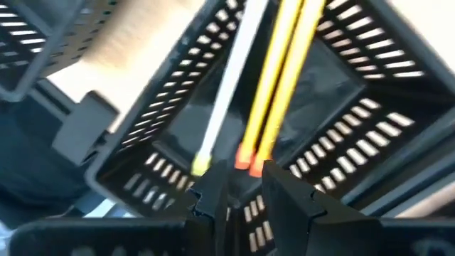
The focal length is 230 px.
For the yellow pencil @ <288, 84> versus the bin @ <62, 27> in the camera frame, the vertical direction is down.
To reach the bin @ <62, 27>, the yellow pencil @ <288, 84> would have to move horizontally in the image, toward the left.
